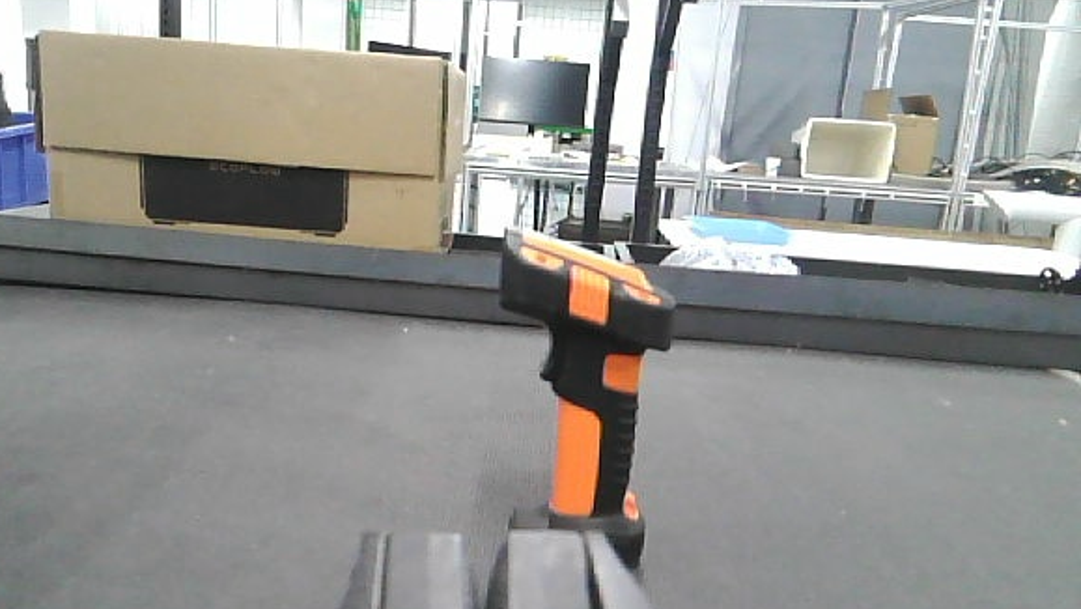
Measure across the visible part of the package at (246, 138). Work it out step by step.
Physical size ≈ 21.8 cm
Edges: (240, 233), (253, 47)
Size in pixels = √((253 − 240)² + (233 − 47)²) = 186 px
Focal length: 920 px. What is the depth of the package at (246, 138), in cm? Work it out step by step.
Distance from the camera = focal length × physical size ÷ size in pixels = 920 × 21.8 ÷ 186 = 107.8 cm
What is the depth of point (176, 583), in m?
0.475
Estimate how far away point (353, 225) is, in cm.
112.0
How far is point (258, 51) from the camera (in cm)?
105.4
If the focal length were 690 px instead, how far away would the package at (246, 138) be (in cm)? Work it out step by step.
Distance from the camera = focal length × physical size ÷ size in pixels = 690 × 21.8 ÷ 186 = 80.9 cm
